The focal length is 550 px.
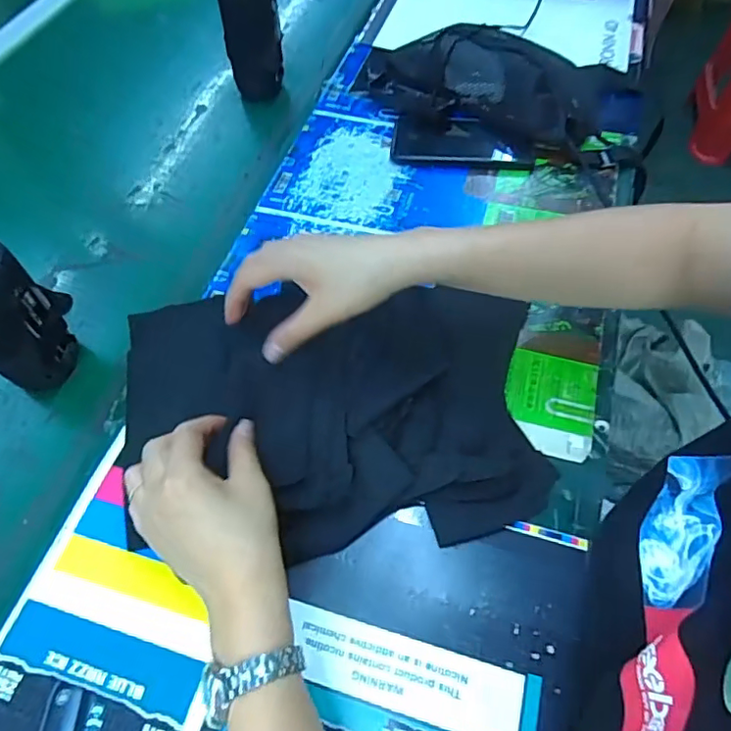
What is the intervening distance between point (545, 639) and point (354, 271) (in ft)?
0.897

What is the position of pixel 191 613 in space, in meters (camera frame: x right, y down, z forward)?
(-0.119, 0.170, 0.395)

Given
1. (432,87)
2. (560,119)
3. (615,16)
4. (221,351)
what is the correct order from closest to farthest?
(221,351) < (560,119) < (432,87) < (615,16)

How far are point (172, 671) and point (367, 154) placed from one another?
1.713 feet

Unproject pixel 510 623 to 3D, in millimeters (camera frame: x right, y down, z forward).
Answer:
(96, 170, 375)

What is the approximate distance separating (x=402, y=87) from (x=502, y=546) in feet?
1.756

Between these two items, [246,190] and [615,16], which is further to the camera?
[615,16]

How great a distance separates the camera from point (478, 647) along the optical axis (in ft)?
1.217

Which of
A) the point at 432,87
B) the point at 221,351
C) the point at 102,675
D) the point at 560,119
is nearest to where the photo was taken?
the point at 102,675

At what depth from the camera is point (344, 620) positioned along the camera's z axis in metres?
0.384

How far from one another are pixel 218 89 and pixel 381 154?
256 mm

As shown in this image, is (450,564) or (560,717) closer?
(560,717)

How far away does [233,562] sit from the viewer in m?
0.324

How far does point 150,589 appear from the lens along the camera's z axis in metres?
0.402

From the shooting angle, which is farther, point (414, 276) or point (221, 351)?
point (221, 351)

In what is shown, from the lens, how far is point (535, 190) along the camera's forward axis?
0.582 meters

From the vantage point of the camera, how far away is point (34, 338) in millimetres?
443

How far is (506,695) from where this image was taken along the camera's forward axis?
356 mm

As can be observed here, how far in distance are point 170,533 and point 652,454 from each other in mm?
917

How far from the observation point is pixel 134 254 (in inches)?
23.05

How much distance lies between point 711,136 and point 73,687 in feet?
5.829

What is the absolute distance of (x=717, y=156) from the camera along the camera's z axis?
1.474 m

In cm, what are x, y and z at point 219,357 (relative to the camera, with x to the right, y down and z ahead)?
(-12.0, -0.8, 46.0)
